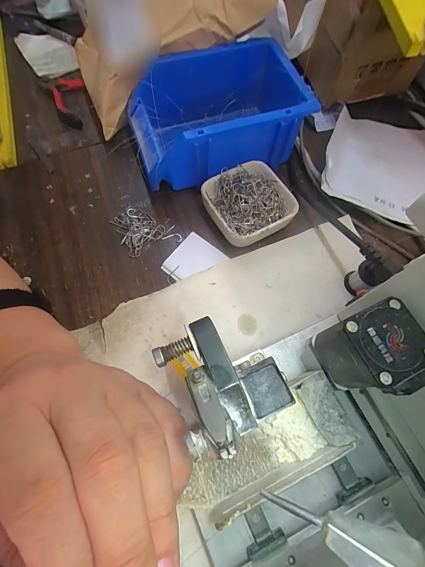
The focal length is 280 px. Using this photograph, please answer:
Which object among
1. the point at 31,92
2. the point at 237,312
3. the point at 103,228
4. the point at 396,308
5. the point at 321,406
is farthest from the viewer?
the point at 31,92

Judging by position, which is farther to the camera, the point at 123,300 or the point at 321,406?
the point at 123,300

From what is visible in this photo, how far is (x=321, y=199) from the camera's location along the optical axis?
325mm

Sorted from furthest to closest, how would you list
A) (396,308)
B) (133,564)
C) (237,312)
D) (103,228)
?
1. (103,228)
2. (237,312)
3. (396,308)
4. (133,564)

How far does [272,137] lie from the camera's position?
11.64 inches

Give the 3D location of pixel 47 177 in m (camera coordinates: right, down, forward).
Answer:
(-0.193, -0.124, 0.333)

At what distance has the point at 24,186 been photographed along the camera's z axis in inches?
12.89

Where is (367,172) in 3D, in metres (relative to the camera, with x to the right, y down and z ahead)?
(0.179, -0.128, 0.329)

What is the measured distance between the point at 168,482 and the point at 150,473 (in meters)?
0.010

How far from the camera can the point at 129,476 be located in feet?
0.319

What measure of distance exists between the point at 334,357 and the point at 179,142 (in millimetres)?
225

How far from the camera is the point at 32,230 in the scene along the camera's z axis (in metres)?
0.305

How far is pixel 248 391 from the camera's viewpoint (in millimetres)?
135

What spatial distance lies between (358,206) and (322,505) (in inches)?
10.91

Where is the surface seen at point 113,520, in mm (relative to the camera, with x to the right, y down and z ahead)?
(-31, 75, 90)

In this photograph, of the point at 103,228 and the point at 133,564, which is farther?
the point at 103,228

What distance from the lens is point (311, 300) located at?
280mm

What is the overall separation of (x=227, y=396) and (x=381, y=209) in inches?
11.30

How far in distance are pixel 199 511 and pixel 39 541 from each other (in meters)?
0.150

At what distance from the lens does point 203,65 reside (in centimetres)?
31.9

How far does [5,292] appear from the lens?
0.218m

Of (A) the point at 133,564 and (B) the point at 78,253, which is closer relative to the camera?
(A) the point at 133,564

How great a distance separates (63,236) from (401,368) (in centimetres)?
31.7
